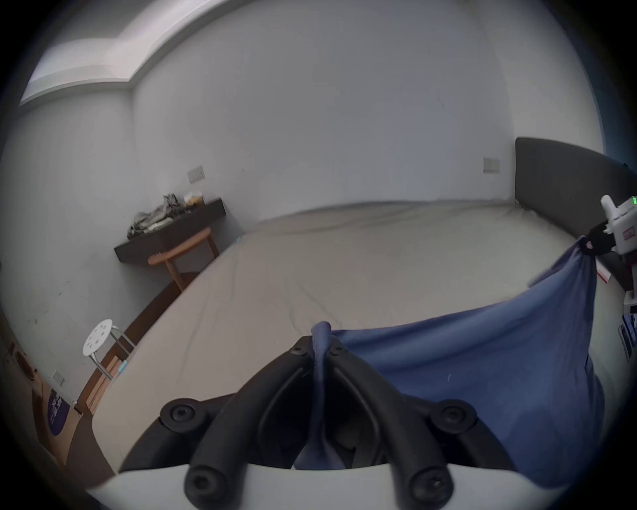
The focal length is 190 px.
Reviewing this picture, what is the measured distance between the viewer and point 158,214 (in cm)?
104.7

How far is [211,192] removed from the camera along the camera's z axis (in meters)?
1.26

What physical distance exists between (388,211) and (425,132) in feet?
1.91

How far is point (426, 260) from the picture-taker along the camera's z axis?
546 millimetres

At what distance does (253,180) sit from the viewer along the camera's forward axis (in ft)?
3.90

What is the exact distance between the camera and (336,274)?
0.58 meters

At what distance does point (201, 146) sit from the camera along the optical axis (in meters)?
1.08

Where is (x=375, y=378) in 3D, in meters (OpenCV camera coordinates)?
(0.023, 0.051, 0.066)

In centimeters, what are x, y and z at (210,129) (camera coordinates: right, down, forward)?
(-77.9, -91.2, 101.3)

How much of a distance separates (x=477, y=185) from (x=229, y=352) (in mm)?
1606

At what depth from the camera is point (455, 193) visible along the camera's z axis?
101.3 cm

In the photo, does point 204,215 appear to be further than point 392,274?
Yes

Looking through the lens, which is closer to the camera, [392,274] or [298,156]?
[392,274]

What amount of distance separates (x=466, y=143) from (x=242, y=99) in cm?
150.0

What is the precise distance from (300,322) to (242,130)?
4.100ft

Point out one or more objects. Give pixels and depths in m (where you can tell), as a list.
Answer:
- white stool (98, 337)
- wooden chair (183, 248): 0.824 m
- cloth (465, 372)
- dark shelf (171, 226): 0.847 m

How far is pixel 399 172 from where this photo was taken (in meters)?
1.03
